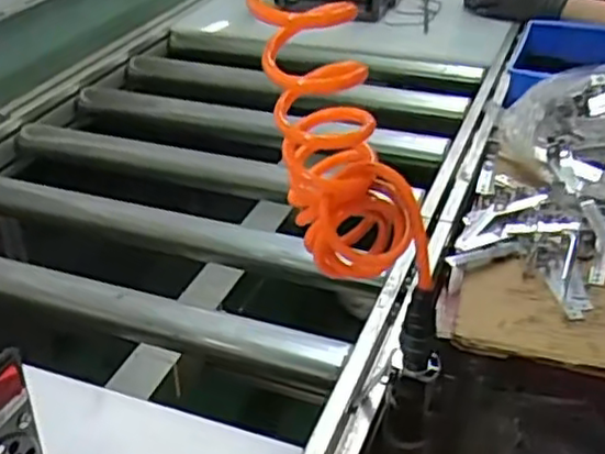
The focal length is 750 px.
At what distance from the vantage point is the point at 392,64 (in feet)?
4.086

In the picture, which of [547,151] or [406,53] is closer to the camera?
[547,151]

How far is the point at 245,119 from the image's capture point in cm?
110.1

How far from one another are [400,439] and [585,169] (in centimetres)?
45.9

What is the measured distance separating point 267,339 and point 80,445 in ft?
0.641

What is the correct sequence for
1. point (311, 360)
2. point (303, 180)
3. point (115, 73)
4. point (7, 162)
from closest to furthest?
point (303, 180) → point (311, 360) → point (7, 162) → point (115, 73)

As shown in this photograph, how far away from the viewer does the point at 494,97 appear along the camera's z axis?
3.393ft

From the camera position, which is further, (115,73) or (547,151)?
(115,73)

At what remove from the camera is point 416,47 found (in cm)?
127.3

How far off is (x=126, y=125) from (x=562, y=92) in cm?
63.5

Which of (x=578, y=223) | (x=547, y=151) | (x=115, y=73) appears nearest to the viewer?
(x=578, y=223)

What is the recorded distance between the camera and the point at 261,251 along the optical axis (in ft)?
2.699

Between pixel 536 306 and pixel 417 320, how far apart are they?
0.269 meters

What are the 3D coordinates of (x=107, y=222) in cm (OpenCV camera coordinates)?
(-23.5, -0.5, 89.0)

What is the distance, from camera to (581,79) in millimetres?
946

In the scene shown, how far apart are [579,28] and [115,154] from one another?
71.4 cm

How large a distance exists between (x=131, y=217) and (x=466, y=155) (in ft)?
1.378

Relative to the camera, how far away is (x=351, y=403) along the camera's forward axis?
0.611 m

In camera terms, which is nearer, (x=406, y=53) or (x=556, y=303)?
(x=556, y=303)

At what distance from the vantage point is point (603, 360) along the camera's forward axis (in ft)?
2.216

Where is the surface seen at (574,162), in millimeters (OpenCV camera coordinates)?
(321, -75, 898)

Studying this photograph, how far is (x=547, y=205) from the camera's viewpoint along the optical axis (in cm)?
84.6

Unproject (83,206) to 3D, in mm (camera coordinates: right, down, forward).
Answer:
(-266, -25, 902)
